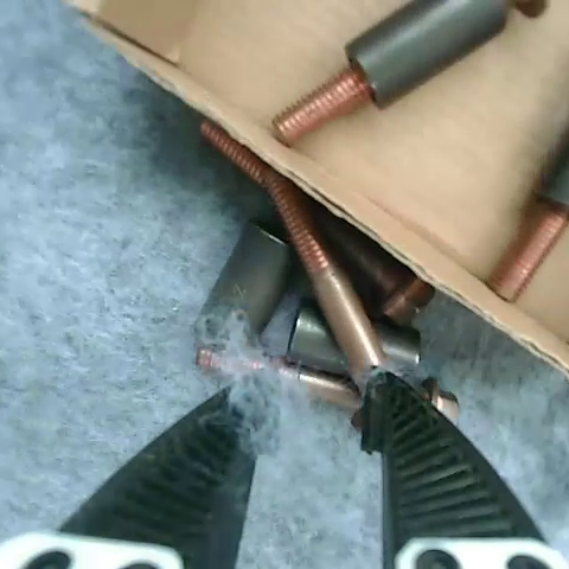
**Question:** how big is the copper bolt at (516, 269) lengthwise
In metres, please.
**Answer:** Approx. 0.03 metres

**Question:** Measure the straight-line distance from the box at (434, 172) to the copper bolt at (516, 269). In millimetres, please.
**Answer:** Approx. 34 millimetres

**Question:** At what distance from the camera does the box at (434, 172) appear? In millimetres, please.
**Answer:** Approx. 144 millimetres

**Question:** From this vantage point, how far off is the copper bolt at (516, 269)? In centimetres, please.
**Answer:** Approx. 14 centimetres

